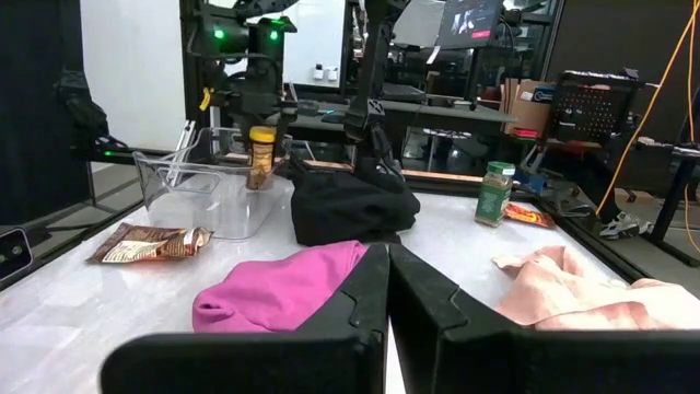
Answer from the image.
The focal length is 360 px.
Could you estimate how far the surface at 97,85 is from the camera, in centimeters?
258.6
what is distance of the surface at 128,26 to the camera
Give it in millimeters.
2459
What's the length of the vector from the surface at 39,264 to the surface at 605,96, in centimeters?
206.3
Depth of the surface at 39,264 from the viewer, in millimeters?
395
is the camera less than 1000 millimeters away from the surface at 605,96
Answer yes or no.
no
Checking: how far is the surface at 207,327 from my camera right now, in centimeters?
29.0
